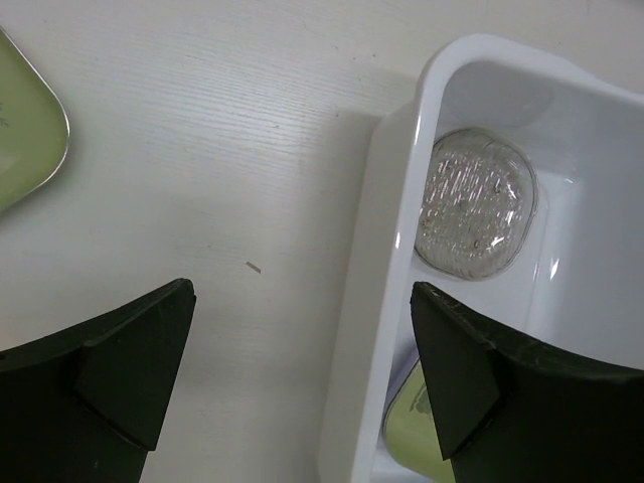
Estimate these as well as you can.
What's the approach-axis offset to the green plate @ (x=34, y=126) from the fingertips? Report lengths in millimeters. 183
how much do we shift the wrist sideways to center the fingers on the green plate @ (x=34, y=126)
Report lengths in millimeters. left: 216
